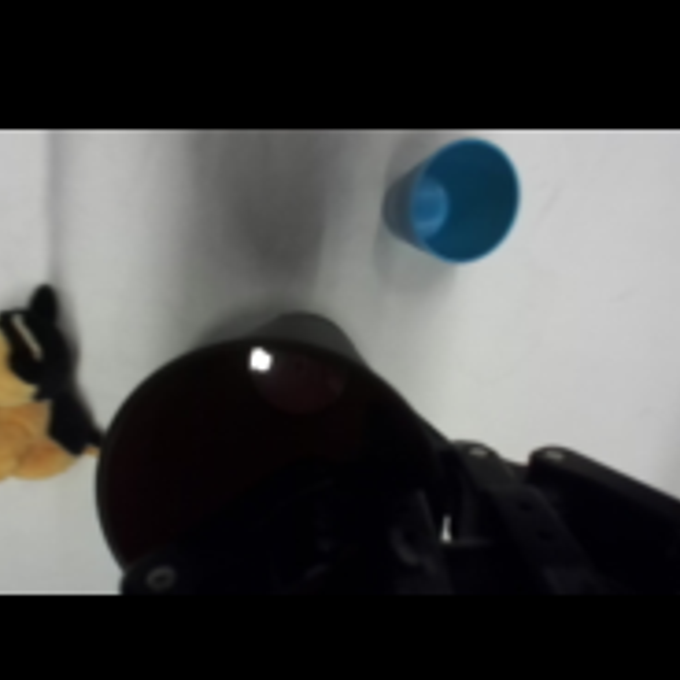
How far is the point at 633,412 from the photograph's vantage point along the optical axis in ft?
1.66

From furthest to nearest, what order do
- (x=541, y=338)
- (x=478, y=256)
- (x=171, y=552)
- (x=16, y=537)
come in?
(x=541, y=338) > (x=16, y=537) > (x=478, y=256) > (x=171, y=552)

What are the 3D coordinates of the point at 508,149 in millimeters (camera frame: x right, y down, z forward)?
(144, -163, 402)

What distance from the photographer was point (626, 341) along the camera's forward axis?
1.576 feet

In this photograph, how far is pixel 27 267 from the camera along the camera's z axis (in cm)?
32.9

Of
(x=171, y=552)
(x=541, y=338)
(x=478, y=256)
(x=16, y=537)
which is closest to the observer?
(x=171, y=552)

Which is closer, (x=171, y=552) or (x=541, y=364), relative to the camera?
(x=171, y=552)

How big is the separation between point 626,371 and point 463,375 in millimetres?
190

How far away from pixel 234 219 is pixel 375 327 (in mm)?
151

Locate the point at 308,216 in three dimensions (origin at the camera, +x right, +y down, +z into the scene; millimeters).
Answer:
(-26, -101, 372)

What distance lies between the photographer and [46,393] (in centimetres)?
31.0

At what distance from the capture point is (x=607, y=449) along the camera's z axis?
0.51 metres

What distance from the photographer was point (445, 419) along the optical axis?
1.468 ft

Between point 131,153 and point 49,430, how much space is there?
0.22m

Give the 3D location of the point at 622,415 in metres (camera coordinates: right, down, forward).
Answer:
(0.310, 0.084, 0.503)

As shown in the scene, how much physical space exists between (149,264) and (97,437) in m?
0.15

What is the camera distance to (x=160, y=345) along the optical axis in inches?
14.35

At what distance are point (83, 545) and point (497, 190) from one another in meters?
0.45

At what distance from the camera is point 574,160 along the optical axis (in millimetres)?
420

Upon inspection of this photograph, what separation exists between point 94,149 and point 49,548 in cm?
33.8

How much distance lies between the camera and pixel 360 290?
15.61 inches

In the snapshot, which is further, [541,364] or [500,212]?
[541,364]

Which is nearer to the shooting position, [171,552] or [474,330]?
[171,552]
